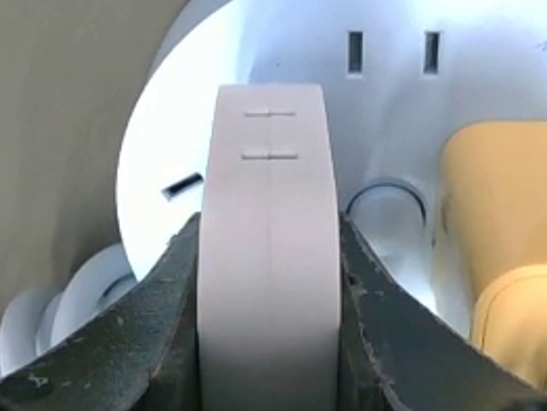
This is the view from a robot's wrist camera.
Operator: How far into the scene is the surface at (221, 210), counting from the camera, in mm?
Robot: 97 mm
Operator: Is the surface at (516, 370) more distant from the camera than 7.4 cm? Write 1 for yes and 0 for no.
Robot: 1
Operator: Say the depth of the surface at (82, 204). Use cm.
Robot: 19.1 cm
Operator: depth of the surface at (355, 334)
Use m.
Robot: 0.092 m
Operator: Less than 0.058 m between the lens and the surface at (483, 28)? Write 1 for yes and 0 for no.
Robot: 0
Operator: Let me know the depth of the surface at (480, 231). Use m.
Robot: 0.119 m
